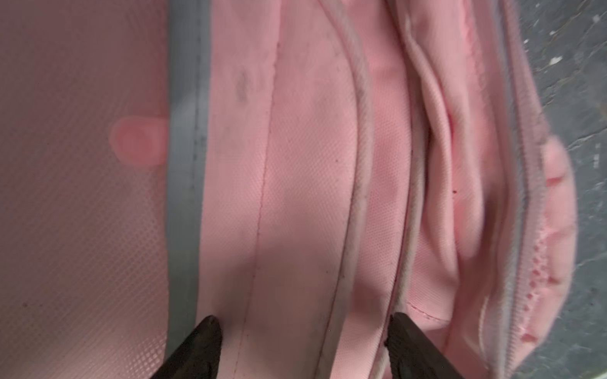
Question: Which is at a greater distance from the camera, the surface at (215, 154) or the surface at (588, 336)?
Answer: the surface at (588, 336)

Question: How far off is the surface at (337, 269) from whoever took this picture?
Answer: 3.9 in

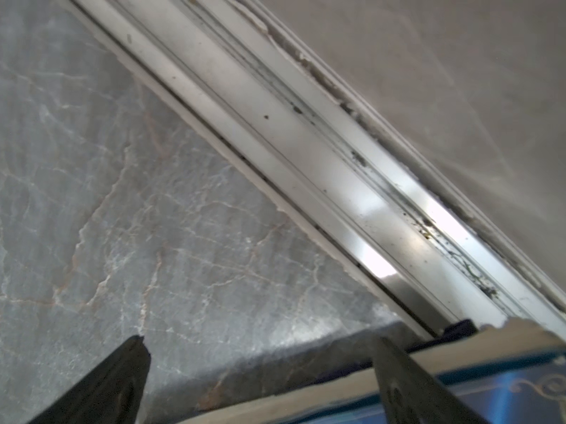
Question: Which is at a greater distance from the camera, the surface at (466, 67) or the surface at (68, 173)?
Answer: the surface at (68, 173)

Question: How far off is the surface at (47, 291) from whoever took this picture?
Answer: 4.9 in

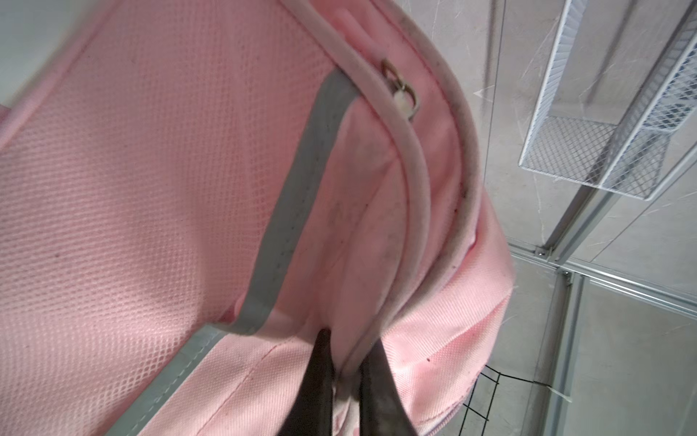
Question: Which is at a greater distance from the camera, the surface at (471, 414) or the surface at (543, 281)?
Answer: the surface at (543, 281)

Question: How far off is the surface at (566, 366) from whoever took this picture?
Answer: 21.1 in

